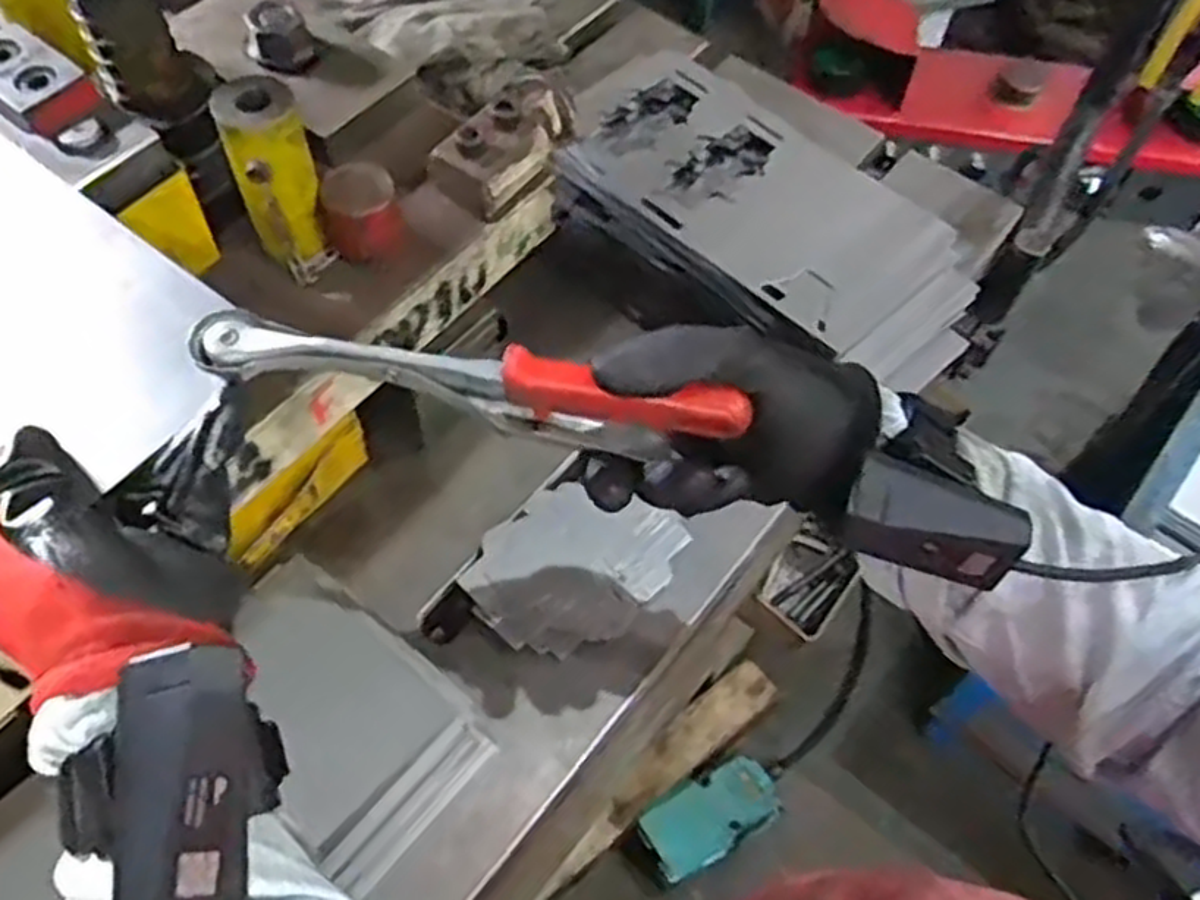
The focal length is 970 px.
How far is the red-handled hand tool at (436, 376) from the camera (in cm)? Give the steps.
Edge pixels: (194, 325), (735, 434)
Real size across the view ≈ 21.8 cm
Size in the image = √((735 − 194)² + (434 − 325)²) = 552 px
Distance = focal length × real size / size in the image = 970 × 21.8 / 552 = 38.3 cm
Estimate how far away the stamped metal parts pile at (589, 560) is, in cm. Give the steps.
Edge pixels: (644, 504), (513, 649)
Real size across the view ≈ 11.6 cm
Size in the image = √((644 − 513)² + (649 − 504)²) = 195 px
Distance = focal length × real size / size in the image = 970 × 11.6 / 195 = 57.7 cm
